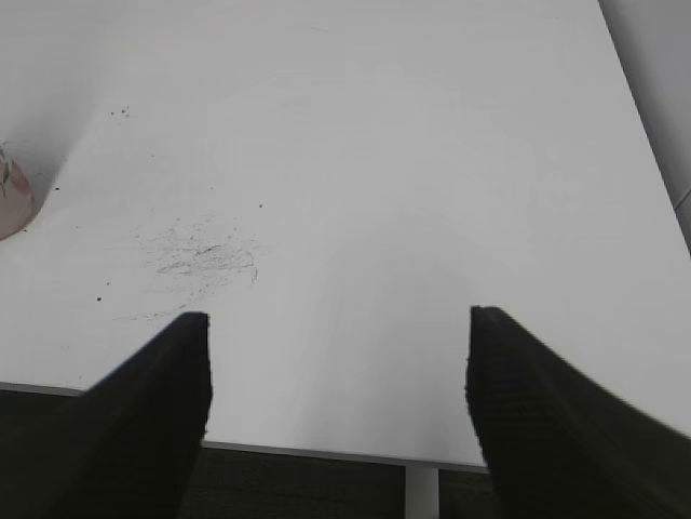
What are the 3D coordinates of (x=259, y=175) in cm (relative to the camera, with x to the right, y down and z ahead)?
(-7.7, -5.5, 46.0)

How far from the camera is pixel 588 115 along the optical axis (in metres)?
0.521

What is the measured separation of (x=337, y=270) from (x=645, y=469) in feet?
1.134

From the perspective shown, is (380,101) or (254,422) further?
(380,101)

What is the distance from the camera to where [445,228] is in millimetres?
434

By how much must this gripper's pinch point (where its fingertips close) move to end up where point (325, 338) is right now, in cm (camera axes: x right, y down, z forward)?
(-1.5, 4.5, 25.3)

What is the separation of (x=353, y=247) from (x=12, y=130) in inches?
12.86

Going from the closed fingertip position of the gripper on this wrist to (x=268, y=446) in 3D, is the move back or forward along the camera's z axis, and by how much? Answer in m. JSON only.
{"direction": "forward", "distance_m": 0.209}

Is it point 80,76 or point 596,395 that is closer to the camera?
point 596,395

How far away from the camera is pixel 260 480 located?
3.593 feet

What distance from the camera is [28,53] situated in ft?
1.773

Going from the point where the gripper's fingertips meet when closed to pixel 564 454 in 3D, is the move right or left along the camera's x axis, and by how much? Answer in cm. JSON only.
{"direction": "right", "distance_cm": 3.2}

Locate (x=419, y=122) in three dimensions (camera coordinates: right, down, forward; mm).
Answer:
(68, -111, 505)

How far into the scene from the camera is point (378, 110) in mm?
513

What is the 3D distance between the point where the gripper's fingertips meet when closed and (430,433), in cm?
24.5

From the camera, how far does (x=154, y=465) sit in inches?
3.45

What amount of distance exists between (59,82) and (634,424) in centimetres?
57.4

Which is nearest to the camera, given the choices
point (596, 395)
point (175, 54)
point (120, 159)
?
point (596, 395)

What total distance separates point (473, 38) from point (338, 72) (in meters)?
0.162

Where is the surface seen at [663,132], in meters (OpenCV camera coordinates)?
(0.312, -0.106, 0.529)

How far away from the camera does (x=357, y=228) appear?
0.430 m

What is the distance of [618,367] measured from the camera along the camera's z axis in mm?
371

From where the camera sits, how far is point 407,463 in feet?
1.096

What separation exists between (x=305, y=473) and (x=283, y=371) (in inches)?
33.38

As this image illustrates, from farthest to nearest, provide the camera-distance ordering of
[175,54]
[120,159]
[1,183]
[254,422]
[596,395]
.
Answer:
1. [175,54]
2. [120,159]
3. [1,183]
4. [254,422]
5. [596,395]

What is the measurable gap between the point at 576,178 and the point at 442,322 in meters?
0.195
